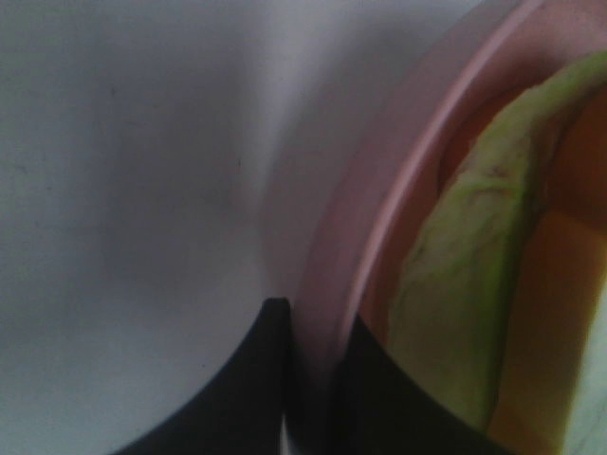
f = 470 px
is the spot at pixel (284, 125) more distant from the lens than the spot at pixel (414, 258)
yes
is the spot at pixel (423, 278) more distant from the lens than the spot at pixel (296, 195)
no
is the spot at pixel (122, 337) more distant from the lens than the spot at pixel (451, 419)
yes
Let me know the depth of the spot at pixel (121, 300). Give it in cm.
14
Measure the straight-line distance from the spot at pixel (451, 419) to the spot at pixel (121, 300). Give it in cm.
11
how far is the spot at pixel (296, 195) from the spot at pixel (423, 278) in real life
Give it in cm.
7
